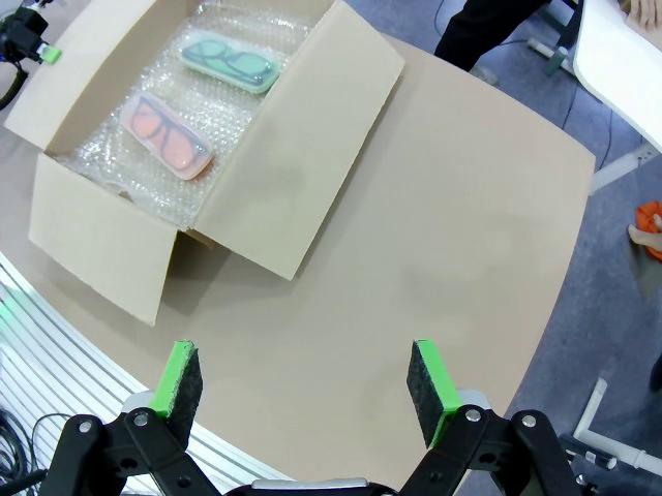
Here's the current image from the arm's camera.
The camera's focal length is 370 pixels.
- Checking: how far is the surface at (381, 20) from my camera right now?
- It's roughly 60.8 in from the lens.
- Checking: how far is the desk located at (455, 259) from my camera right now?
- It's roughly 17.4 in from the lens.
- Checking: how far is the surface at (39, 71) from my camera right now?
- It's roughly 15.2 in from the lens.
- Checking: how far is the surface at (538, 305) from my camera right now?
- It's roughly 17.1 in from the lens.
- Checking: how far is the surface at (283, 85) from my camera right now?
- It's roughly 14.8 in from the lens.
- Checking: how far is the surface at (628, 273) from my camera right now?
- It's roughly 51.4 in from the lens.
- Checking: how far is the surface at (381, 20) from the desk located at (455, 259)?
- Around 62.4 in, point to point.
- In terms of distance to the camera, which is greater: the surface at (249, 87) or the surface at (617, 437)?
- The surface at (617, 437) is deeper.
